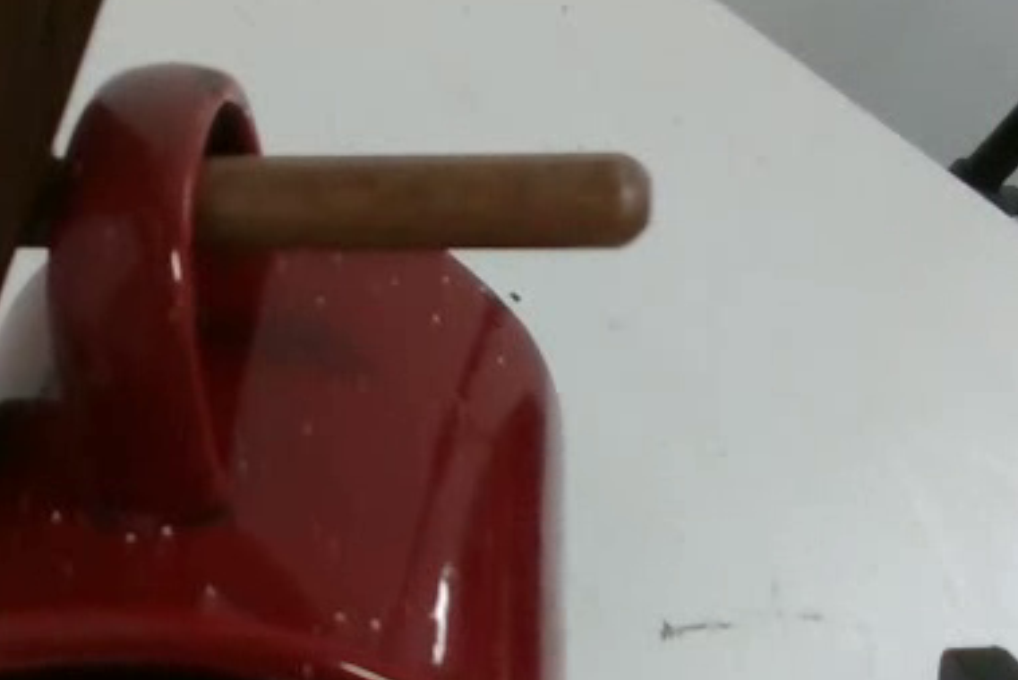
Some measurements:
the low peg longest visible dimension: 0.044 meters
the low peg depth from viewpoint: 0.161 meters
